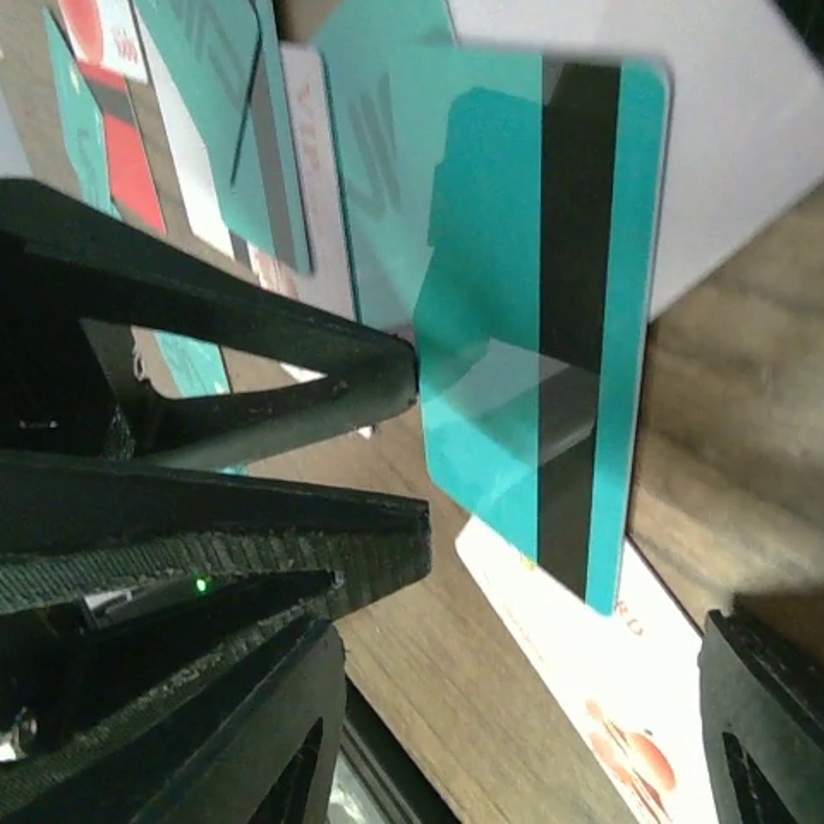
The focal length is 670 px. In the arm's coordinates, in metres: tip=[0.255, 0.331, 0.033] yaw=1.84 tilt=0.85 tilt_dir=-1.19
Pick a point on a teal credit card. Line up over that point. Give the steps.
Teal credit card: pixel (529, 153)
Spot straight below the gripper: (630, 579)
Gap right in the picture ≈ -0.021 m
Gap up in the picture ≈ 0.062 m
Picture right, in the arm's axes = (cos(yaw), sin(yaw)) = (cos(1.84), sin(1.84)) = (-0.266, 0.964)
Picture up, in the arm's axes = (-sin(yaw), cos(yaw)) = (-0.964, -0.266)
Move = gap right × picture right + gap up × picture up = -0.021 × (-0.266, 0.964) + 0.062 × (-0.964, -0.266) = (-0.054, -0.037) m
New position = tip + move = (0.255, 0.331) + (-0.054, -0.037) = (0.201, 0.294) m
Distance to move = √((-0.054)² + (-0.037)²) = 0.065 m
Lined up already (within 0.02 m)? 0.065 ≥ 0.02, so no
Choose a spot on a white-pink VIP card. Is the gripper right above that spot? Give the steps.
White-pink VIP card: pixel (102, 33)
Spot straight below the gripper: (630, 579)
Gap right in the picture ≈ -0.229 m
Gap up in the picture ≈ 0.078 m
Picture right, in the arm's axes = (cos(yaw), sin(yaw)) = (cos(1.84), sin(1.84)) = (-0.266, 0.964)
Picture up, in the arm's axes = (-sin(yaw), cos(yaw)) = (-0.964, -0.266)
Move = gap right × picture right + gap up × picture up = -0.229 × (-0.266, 0.964) + 0.078 × (-0.964, -0.266) = (-0.014, -0.242) m
New position = tip + move = (0.255, 0.331) + (-0.014, -0.242) = (0.241, 0.089) m
Distance to move = √((-0.014)² + (-0.242)²) = 0.242 m
Lined up (within 0.02 m)? 0.242 ≥ 0.02, so no
